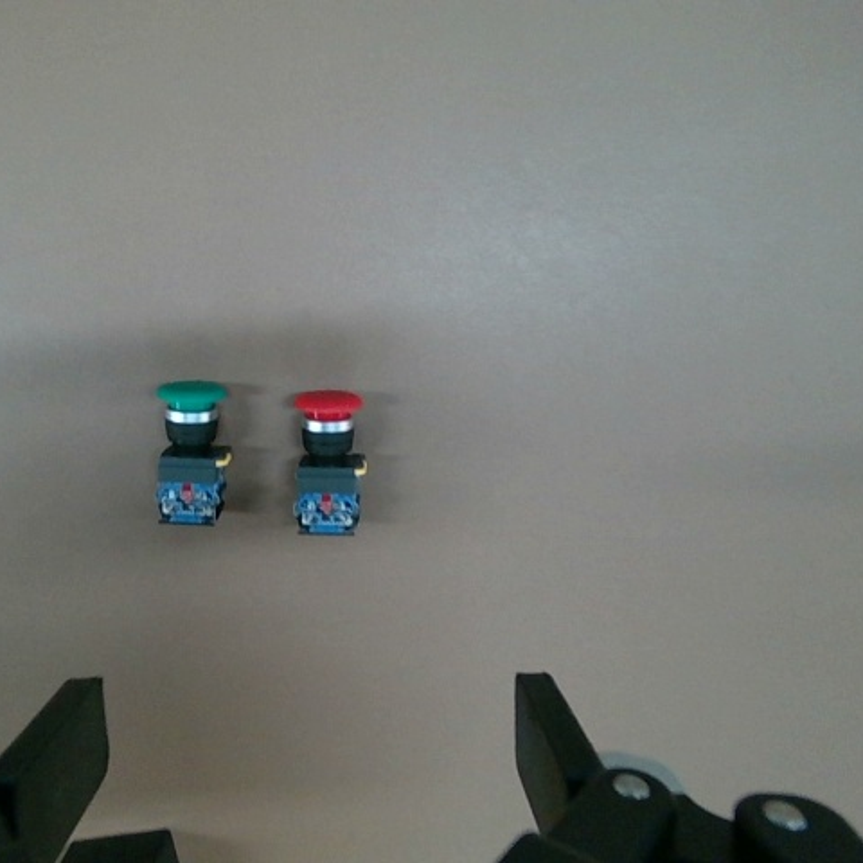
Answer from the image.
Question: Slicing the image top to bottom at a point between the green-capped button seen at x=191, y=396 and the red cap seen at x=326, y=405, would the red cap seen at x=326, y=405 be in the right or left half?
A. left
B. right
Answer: B

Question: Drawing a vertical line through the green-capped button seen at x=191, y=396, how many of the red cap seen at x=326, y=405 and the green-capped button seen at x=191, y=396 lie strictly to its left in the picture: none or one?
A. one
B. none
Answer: B

